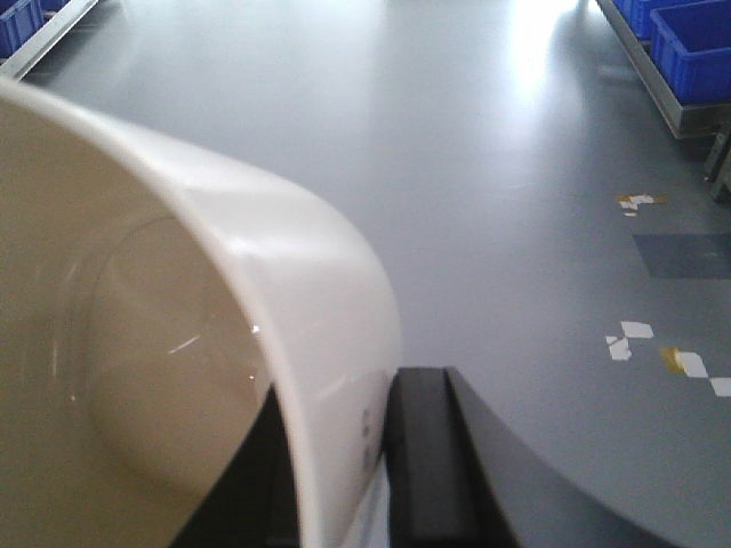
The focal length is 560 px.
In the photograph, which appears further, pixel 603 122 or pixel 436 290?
pixel 603 122

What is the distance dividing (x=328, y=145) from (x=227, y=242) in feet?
6.232

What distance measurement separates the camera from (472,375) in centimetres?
127.9

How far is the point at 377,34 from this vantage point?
2.497 m

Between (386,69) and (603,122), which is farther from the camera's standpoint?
(386,69)

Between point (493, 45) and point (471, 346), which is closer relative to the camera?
point (471, 346)

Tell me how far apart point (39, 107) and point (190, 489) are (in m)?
0.124

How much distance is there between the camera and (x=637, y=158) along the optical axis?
1.773m

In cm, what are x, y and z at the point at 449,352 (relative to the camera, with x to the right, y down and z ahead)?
(19.8, 22.8, 132.3)

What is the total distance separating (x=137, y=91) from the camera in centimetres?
227.7

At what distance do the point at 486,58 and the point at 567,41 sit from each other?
0.358 meters

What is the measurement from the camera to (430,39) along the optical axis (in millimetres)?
2428

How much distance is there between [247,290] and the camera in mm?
75

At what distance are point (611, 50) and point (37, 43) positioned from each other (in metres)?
2.246

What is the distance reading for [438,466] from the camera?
0.089 metres

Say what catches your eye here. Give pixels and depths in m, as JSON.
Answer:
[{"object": "white bin", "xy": [286, 251], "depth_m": 0.092}]

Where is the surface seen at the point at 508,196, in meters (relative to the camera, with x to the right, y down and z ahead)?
(0.430, -0.175, 1.689)

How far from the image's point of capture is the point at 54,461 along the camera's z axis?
170 mm
